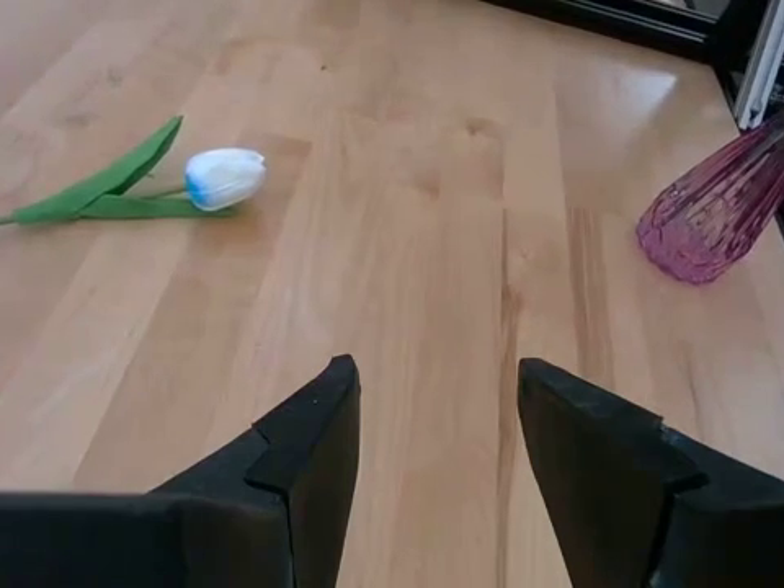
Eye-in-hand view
- depth to the purple vase located at (706, 218): 0.338 m
- the white tulip located at (224, 170) width: 0.043 m
- the purple vase located at (706, 218) to the white tulip located at (224, 170) straight line: 0.300 m
